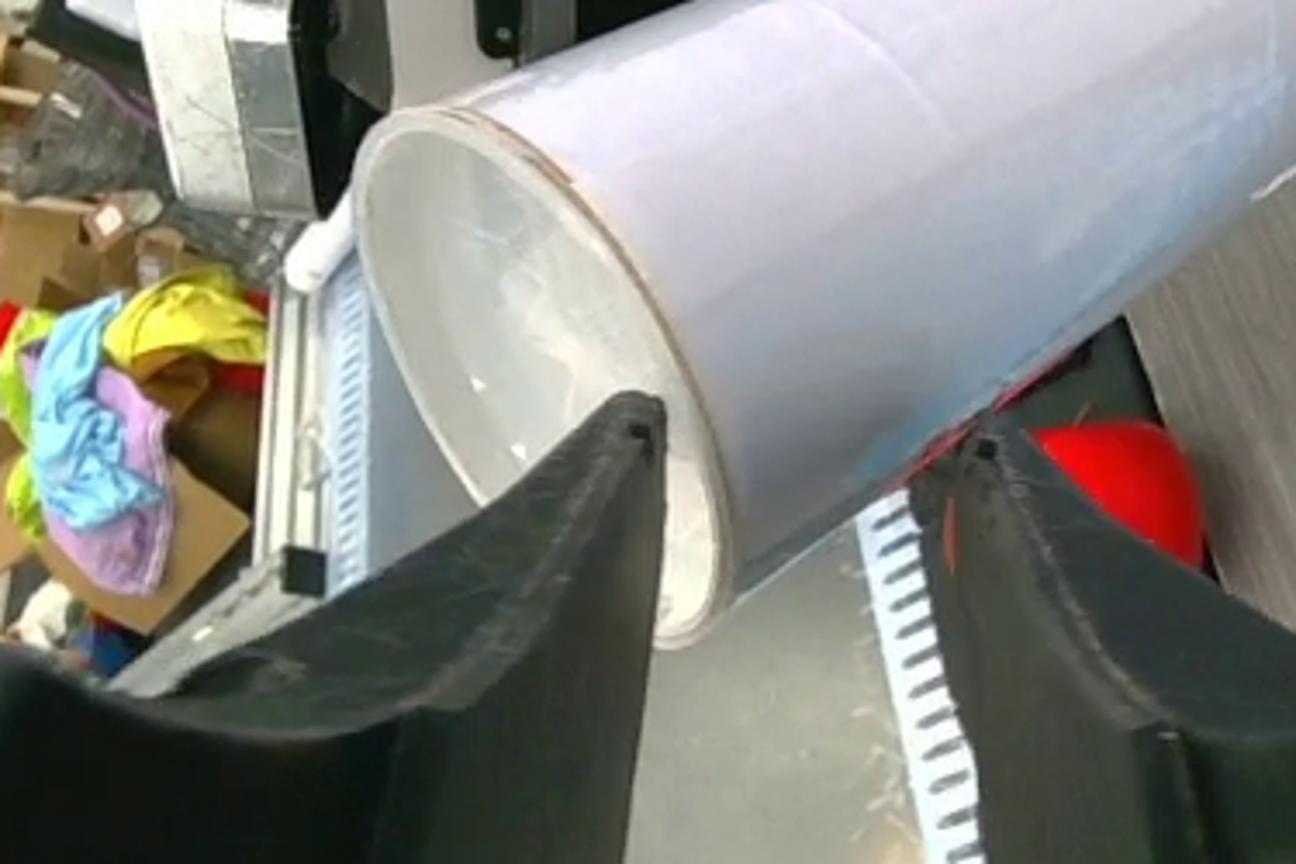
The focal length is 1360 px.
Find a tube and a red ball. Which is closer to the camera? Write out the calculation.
Tube: pixel (813, 209), depth ≈ 14.3 cm
Red ball: pixel (1128, 468), depth ≈ 38.9 cm
Comparison: 14.3 < 38.9
Answer: tube
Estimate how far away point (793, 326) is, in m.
0.139
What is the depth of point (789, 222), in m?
0.141
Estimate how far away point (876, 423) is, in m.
0.148
